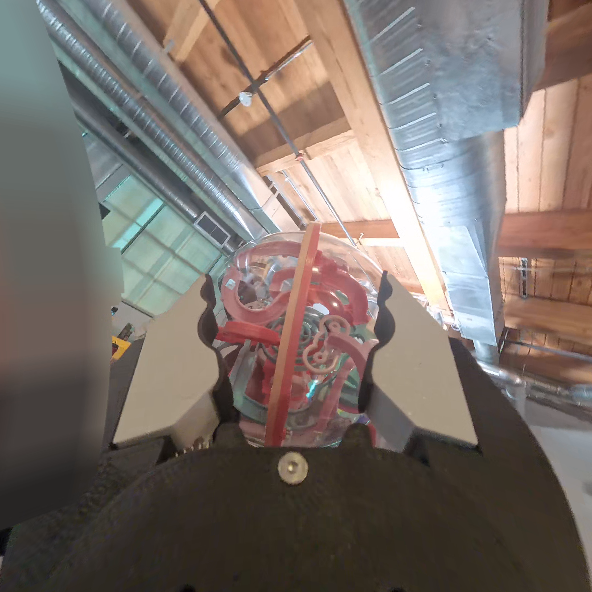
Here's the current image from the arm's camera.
Operator: Pick the nearer of point (461,413) and point (285,428).
Robot: Point (461,413).
Operator: Estimate the distance that separates point (461,413) and point (285,428). Report lengths in centimetres. No need to be exact.
Robot: 9 cm.
Operator: From the camera, how far is point (550,417) in centimetres? No need to be exact.
Robot: 350 cm.
Operator: Which is the more distant of point (543,301) and point (414,94)?
Robot: Point (543,301).
